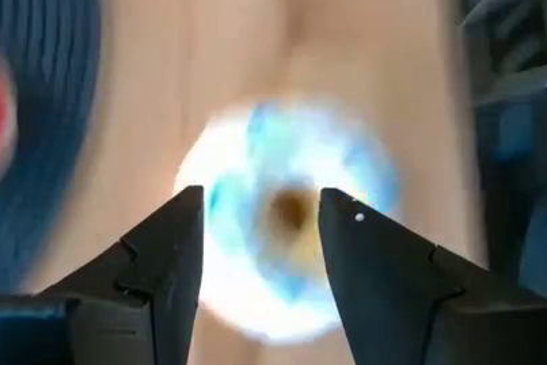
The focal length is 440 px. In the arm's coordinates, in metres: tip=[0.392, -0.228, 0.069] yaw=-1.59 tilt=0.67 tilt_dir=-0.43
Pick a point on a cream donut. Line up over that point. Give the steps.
Cream donut: at (284, 209)
Going straight down, the gripper lands at: (211, 223)
Gap right in the picture: about 0.029 m
Gap up in the picture: about 0.006 m
Picture right, in the arm's axes = (cos(yaw), sin(yaw)) = (cos(-1.59), sin(-1.59)) = (-0.019, -1.000)
Picture up, in the arm's axes = (-sin(yaw), cos(yaw)) = (1.000, -0.019)
Move = gap right * picture right + gap up * picture up = 0.029 * (-0.019, -1.000) + 0.006 * (1.000, -0.019) = (0.005, -0.029) m
Target = tip + move = (0.392, -0.228) + (0.005, -0.029) = (0.397, -0.257) m
Length of the move = sqrt(0.005^2 + (-0.029)^2) = 0.029 m
Lined up already (within 0.02 m)? 0.029 >= 0.02, so no
